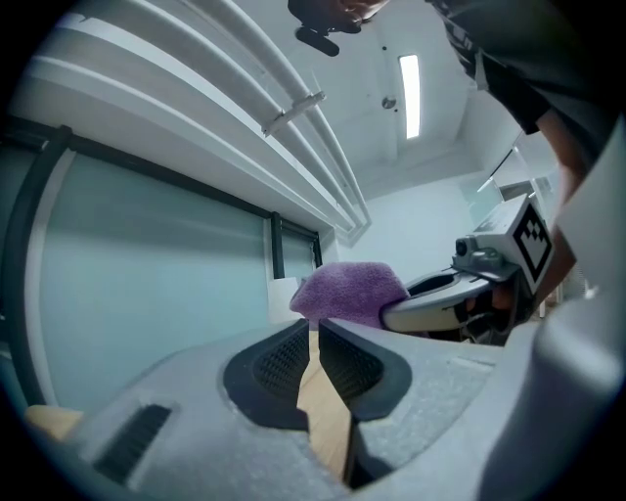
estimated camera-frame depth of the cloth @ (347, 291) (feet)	0.4
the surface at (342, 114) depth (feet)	5.7
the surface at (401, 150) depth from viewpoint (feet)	8.5
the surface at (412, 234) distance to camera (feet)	7.9
